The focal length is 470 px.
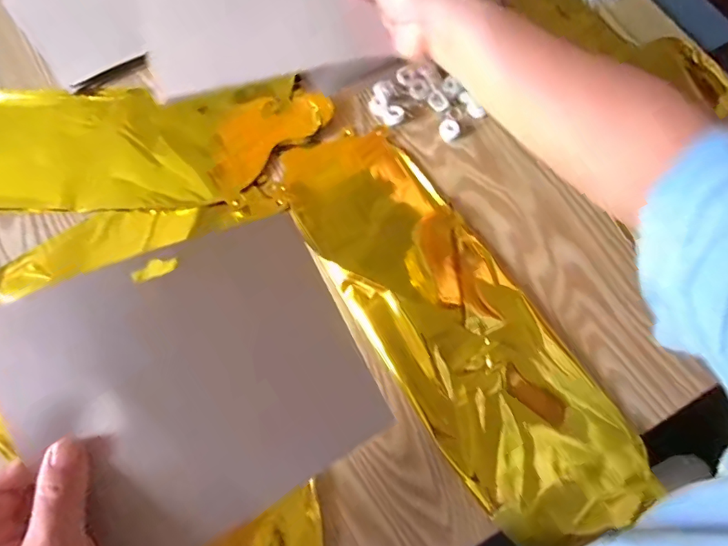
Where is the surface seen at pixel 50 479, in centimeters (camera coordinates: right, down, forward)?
(-15.5, 10.2, 23.7)

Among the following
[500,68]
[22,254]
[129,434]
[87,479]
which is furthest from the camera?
[22,254]

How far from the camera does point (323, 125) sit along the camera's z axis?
18.56 inches

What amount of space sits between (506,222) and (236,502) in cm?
32.2

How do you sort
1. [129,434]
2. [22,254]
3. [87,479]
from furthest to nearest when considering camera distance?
[22,254], [129,434], [87,479]

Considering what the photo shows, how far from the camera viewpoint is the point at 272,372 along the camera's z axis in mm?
395

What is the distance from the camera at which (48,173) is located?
0.450 m

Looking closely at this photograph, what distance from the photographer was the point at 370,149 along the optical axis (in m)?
0.455

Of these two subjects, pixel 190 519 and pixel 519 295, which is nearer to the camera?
pixel 190 519

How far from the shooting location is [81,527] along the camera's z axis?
9.43 inches

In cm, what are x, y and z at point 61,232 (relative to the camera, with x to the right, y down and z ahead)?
(-27.2, -3.7, 43.0)

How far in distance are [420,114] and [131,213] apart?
0.292 metres

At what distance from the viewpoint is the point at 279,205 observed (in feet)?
1.427

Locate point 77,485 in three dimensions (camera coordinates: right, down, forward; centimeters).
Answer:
(-14.6, 10.9, 24.5)

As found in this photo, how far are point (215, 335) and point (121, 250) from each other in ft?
0.416

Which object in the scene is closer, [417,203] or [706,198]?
[706,198]

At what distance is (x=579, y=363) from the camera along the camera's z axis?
0.380 metres

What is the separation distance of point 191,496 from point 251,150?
299 millimetres

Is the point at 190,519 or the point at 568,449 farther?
the point at 568,449

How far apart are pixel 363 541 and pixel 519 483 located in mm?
123

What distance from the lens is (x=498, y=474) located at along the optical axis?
35.1 cm

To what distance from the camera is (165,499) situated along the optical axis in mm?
294

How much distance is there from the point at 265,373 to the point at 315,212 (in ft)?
0.498
